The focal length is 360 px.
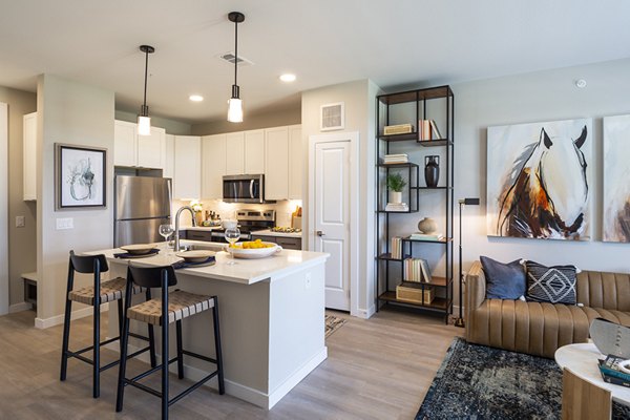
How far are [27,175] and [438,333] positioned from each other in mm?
4956

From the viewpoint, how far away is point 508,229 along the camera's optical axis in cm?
382

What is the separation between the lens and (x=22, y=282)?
430cm

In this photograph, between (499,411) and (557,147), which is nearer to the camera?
(499,411)

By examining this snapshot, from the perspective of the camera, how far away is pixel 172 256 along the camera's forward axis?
2.73 metres

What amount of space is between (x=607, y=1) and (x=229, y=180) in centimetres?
467

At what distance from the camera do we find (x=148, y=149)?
5.05 m

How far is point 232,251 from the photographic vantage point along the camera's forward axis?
2684mm

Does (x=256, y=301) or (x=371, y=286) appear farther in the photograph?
(x=371, y=286)

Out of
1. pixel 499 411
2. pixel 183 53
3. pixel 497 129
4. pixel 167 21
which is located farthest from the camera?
pixel 497 129

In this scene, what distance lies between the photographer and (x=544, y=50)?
3.23m

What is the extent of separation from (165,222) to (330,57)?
3.17 metres

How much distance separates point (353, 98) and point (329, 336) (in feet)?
8.50

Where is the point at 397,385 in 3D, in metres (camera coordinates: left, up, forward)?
(-0.59, -1.27, 2.56)

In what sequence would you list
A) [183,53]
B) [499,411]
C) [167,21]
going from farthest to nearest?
[183,53] → [167,21] → [499,411]

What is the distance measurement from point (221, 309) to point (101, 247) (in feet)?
8.79

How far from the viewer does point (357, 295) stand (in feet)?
13.4

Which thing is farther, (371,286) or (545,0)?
(371,286)

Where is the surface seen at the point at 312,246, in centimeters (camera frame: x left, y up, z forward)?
(3, -44, 436)

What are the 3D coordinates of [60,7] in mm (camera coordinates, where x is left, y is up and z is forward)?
(1791, 1422, 2506)

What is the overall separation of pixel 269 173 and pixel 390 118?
1873 mm

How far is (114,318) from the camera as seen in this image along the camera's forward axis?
310 centimetres

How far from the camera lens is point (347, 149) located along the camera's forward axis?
411cm
